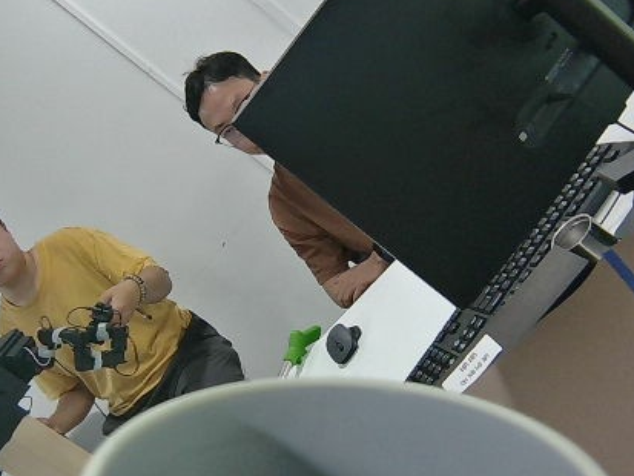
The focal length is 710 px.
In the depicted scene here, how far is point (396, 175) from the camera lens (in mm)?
718

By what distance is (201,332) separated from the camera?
2.036m

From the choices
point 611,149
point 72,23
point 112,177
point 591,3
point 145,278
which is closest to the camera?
point 591,3

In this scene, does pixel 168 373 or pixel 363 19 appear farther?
pixel 168 373

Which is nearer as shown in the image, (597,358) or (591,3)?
(597,358)

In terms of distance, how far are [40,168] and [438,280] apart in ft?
7.366

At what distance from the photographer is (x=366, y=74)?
0.698 meters

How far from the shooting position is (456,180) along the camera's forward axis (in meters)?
0.735

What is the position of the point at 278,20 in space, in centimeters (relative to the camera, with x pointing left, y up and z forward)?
(13.4, 74.8, 245.4)

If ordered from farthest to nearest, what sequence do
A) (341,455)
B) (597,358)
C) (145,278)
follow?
(145,278), (597,358), (341,455)

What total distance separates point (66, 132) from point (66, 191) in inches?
9.01

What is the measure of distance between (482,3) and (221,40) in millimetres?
1887

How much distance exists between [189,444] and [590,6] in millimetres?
637

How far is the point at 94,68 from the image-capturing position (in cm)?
250.6

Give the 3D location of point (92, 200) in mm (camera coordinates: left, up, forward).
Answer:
(865, 146, 2686)

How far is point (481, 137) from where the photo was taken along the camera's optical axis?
73.6 cm

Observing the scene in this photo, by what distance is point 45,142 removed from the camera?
259.9 cm

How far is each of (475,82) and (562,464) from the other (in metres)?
0.636

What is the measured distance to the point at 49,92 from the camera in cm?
253.3

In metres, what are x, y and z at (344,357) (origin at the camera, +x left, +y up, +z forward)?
(-0.050, -0.219, 1.303)

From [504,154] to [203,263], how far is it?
2.147m

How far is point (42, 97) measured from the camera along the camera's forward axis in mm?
2540

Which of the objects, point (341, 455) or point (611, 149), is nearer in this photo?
point (341, 455)
